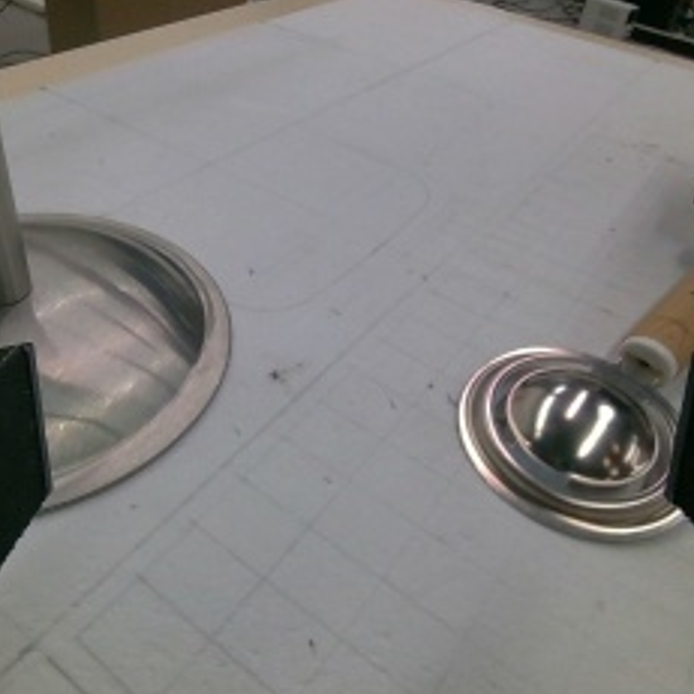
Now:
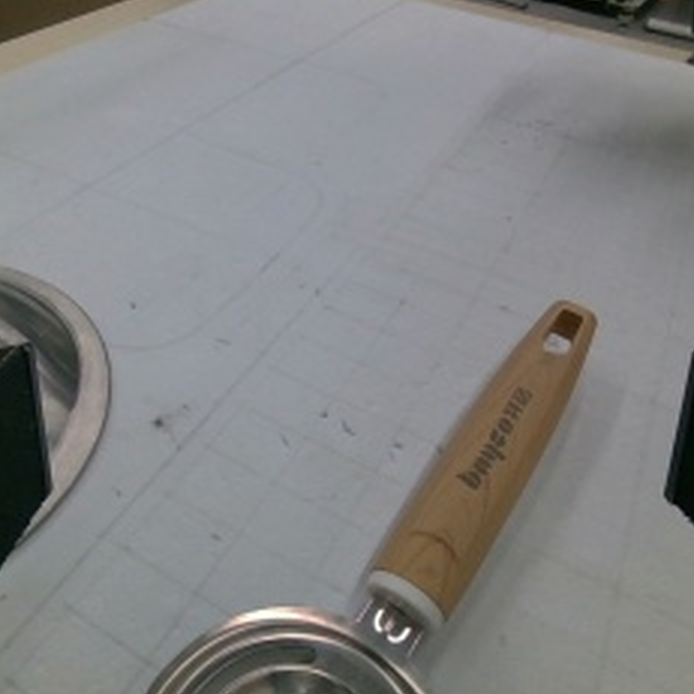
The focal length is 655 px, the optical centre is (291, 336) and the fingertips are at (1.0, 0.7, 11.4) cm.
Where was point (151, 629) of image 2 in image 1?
[268, 551]
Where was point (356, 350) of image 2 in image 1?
[460, 332]
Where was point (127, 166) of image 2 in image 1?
[246, 150]
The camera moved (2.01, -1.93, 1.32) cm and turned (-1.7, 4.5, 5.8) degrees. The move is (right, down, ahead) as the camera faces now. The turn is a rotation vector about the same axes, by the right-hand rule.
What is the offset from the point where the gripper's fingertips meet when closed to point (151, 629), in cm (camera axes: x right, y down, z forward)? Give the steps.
In image 1: (268, 551)
Lens distortion: small
With the camera's turn undone = (268, 551) rotated by (1.7, -4.5, -5.8) degrees = (238, 534)
Parallax in y = 534 − 629 = -95 px
Pixels from centre = 534 − 336 = 198 px
Depth = (focal length × move down − pixels from centre × move ahead) ÷ parallax = (655 × (-1.93) − 198 × 1.32) ÷ (-95) = (-1264.15 − 261.36) ÷ (-95) = -1525.51 ÷ (-95) = 16.1 cm
Right of the camera = (x − centre x) × depth ÷ focal length = (151 − 291) × 16.1 ÷ 655 = -3.4 cm
Down from the camera = (y − centre y) × depth ÷ focal length = (629 − 336) × 16.1 ÷ 655 = 7.2 cm
From the fingertips = (right, down, depth) − fingertips = (-3.4, 7.2, 16.1) − (1.0, 0.7, 11.4) = (-4.4, 6.5, 4.7) cm
Between the fingers? no
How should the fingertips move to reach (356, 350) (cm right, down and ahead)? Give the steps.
In image 1: (460, 332)
Lens distortion: small
With the camera's turn undone = (460, 332) rotated by (1.7, -4.5, -5.8) degrees = (404, 299)
Parallax in y = 299 − 350 = -51 px
Pixels from centre = 299 − 336 = -37 px
Depth = (focal length × move down − pixels from centre × move ahead) ÷ parallax = (655 × (-1.93) − (-37) × 1.32) ÷ (-51) = (-1264.15 − (-48.84)) ÷ (-51) = -1215.31 ÷ (-51) = 23.8 cm
Right of the camera = (x − centre x) × depth ÷ focal length = (356 − 291) × 23.8 ÷ 655 = 2.4 cm
Down from the camera = (y − centre y) × depth ÷ focal length = (350 − 336) × 23.8 ÷ 655 = 0.5 cm
From the fingertips = (right, down, depth) − fingertips = (2.4, 0.5, 23.8) − (1.0, 0.7, 11.4) = (1.4, -0.2, 12.4) cm
Between the fingers? no
